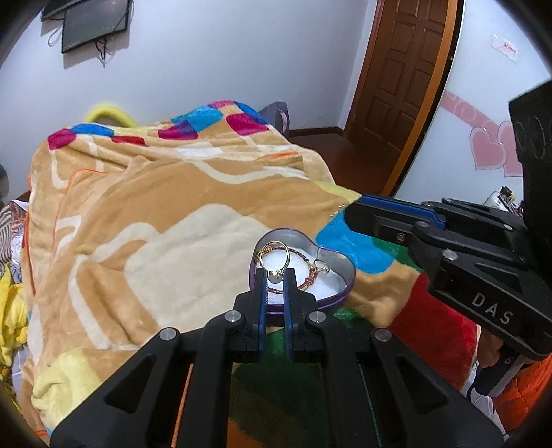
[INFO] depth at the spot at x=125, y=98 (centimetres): 82
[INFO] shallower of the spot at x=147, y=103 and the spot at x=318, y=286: spot at x=318, y=286
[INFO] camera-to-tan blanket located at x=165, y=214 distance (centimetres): 24
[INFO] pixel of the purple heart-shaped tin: x=343, y=274
